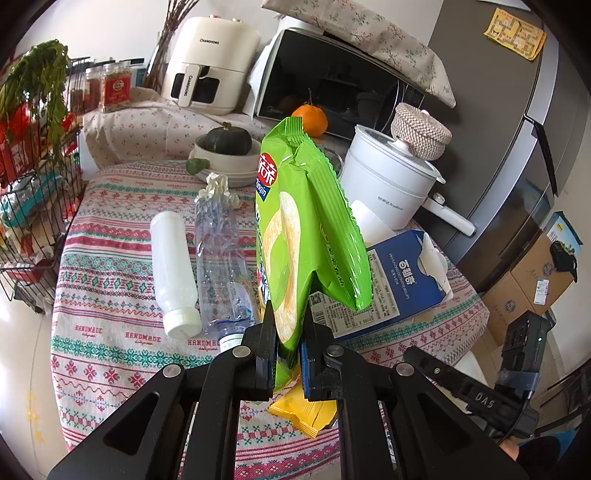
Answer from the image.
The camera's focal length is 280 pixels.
Q: Report the depth value at the bowl at (x=231, y=164). [cm] Answer in a sentence.
A: That's 39.8 cm.
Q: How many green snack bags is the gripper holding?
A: One
Q: The microwave at (x=332, y=81) is less than 20 cm from camera, true? (Y/N)
A: N
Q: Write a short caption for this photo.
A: A black gripper holds a green snack bag above a patterned tablecloth in a cluttered kitchen.
Q: how far away is the green chip bag at (x=296, y=236) from the camera in this shot
[cm] Tell me briefly.
A: 7.0 cm, roughly.
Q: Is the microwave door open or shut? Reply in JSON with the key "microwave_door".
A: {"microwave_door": "shut"}
